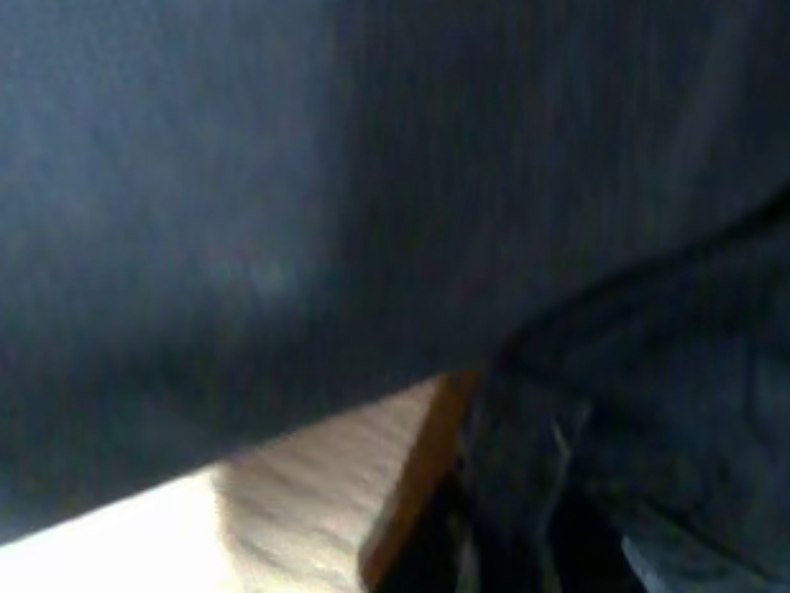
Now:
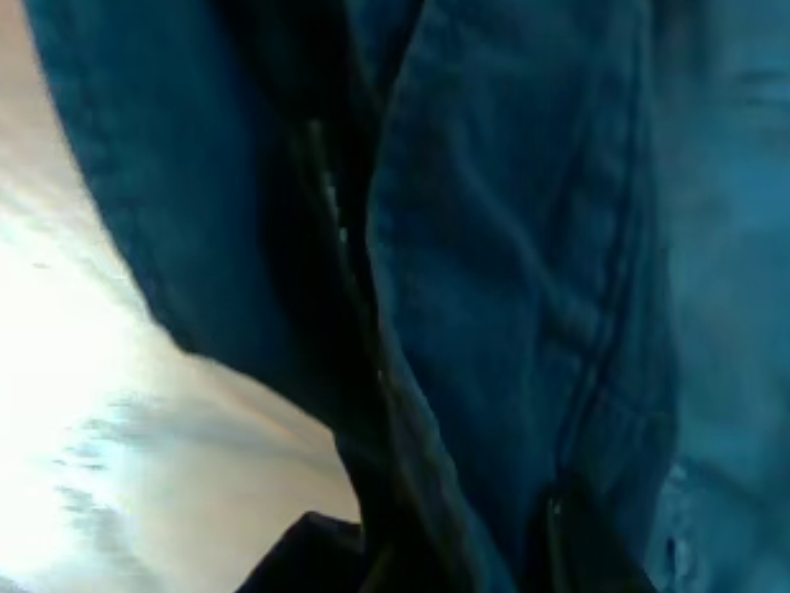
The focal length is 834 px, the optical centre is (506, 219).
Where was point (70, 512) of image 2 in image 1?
out of view
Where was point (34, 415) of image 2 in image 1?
out of view
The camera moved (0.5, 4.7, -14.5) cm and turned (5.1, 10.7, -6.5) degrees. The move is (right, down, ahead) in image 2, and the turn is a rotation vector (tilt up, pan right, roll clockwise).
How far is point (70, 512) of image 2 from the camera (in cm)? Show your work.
Same point in image 1: out of view, so can't triangulate
Estimated depth ~ 23.7 cm
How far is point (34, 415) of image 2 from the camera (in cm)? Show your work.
Same point in image 1: out of view, so can't triangulate
Estimated depth ~ 23.2 cm
